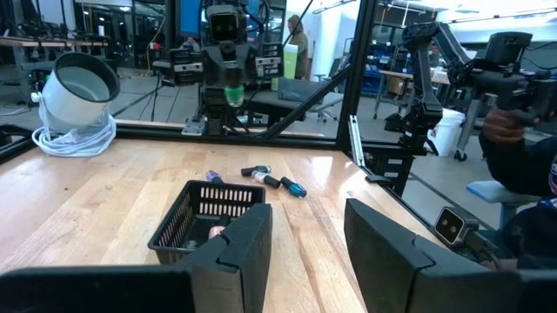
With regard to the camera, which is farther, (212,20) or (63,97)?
(63,97)

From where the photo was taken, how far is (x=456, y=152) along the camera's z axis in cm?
349.1

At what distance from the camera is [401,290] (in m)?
0.065

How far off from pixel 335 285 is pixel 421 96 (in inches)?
27.11

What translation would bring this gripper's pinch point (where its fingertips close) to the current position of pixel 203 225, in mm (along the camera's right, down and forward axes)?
(-123, 77, 301)

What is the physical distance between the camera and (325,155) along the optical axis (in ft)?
2.516

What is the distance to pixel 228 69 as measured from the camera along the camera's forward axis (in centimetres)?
40.1

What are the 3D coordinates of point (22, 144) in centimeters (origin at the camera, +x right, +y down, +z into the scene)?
(-51.5, -2.9, 55.4)

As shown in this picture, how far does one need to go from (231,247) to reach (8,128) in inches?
30.32

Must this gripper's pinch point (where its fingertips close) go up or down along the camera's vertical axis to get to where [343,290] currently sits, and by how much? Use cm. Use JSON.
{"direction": "down", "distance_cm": 13.2}

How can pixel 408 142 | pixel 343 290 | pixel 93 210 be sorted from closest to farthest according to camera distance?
pixel 343 290, pixel 93 210, pixel 408 142

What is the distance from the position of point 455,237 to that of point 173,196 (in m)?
0.445

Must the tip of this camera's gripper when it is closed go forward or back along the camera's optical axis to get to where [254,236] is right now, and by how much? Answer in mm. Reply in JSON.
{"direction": "back", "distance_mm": 37}

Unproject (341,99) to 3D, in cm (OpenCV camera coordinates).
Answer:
(17.5, -17.4, 81.5)

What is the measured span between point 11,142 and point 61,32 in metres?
4.209

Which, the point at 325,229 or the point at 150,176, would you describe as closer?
the point at 325,229

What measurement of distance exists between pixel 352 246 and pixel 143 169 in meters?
0.544

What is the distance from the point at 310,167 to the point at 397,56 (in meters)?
4.371

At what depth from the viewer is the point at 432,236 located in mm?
448

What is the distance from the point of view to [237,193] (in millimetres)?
445

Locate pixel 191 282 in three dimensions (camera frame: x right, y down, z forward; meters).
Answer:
(-0.011, 0.016, 0.036)

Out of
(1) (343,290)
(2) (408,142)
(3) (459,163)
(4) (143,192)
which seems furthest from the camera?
(3) (459,163)

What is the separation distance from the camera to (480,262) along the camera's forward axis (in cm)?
39.1

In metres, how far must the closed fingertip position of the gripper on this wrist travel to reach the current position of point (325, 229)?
0.344

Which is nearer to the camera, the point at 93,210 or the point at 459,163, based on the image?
the point at 93,210

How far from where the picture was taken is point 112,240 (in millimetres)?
352

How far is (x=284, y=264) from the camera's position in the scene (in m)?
0.350
